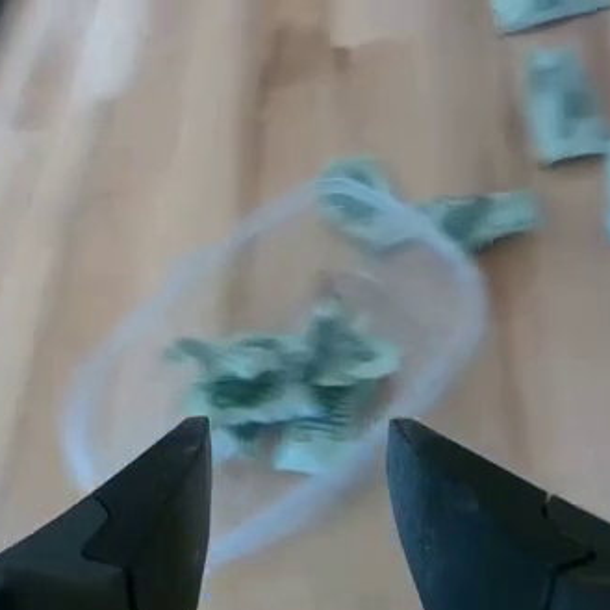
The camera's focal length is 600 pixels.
Operator: What is the lateral distance, with direction, from the gripper tips to the pale green packet at column 568, row 130?
Robot: 12.4 cm to the right.
Operator: How far ahead along the tool axis is the pale green packet at column 568, row 130 from the TCP?
Robot: 16.8 cm.
Operator: How far is the pale green packet at column 568, row 130 displaced vertically from the end effector's aim, in the end effector frame?
Robot: 5.2 cm up.
